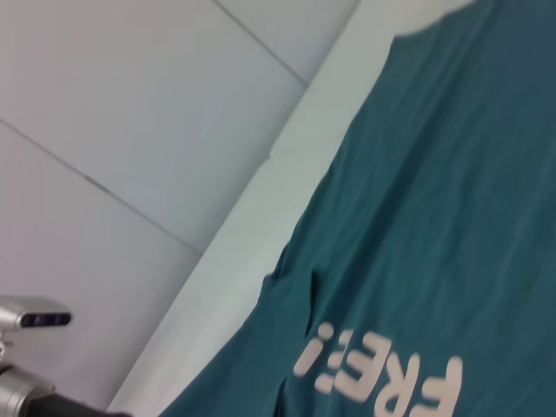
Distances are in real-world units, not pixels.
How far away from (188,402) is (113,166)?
45.8 centimetres

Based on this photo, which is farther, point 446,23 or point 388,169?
point 446,23

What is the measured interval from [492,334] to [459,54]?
14.87 inches

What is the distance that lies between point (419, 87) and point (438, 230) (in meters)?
0.257

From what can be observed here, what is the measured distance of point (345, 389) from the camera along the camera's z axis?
1.343ft

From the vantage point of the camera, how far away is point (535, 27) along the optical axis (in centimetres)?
52.4

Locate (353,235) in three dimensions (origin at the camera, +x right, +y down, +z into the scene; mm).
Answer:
(72, 26, 541)

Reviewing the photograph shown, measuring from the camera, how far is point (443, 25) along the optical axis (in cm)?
69.9

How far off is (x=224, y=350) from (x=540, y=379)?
35.5 cm

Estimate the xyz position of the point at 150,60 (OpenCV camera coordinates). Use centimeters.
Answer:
(-22.2, -25.3, 89.2)

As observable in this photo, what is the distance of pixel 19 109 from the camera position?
81.1 cm

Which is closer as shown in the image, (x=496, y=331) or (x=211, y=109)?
(x=496, y=331)

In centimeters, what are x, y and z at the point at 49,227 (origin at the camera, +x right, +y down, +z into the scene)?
(-36.8, 2.6, 83.5)

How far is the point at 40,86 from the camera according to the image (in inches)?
32.39

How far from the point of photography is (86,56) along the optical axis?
0.848m

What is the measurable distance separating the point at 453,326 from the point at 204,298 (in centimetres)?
47.7

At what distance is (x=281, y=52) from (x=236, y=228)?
36.1 centimetres

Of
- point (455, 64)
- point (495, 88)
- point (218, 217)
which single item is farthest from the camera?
point (218, 217)

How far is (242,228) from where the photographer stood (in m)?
0.836

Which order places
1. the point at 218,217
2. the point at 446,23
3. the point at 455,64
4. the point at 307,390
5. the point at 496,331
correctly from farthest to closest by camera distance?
the point at 218,217, the point at 446,23, the point at 455,64, the point at 307,390, the point at 496,331

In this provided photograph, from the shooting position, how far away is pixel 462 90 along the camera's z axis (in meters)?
0.556

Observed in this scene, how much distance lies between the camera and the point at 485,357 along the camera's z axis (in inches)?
13.14
